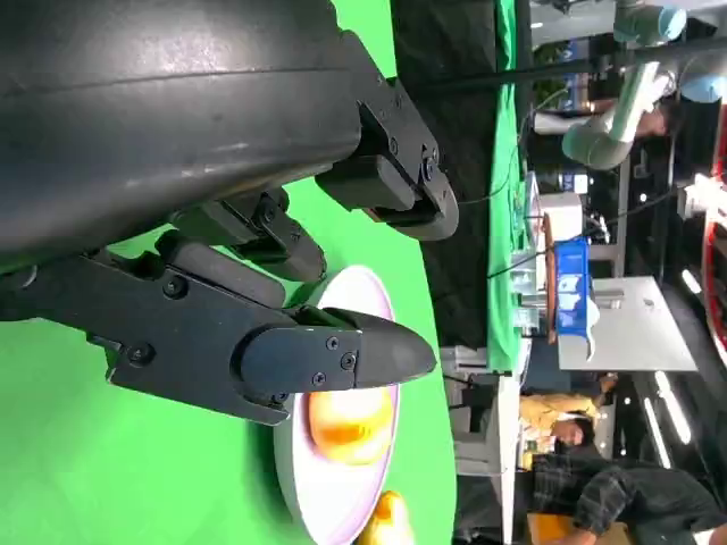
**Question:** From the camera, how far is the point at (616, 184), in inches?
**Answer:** 208.7 in

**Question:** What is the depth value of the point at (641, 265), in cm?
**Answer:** 529.1 cm

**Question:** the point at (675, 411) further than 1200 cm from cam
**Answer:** no

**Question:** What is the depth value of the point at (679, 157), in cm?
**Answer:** 504.7 cm

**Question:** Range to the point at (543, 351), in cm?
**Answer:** 172.9 cm

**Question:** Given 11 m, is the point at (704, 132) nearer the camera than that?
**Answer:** yes

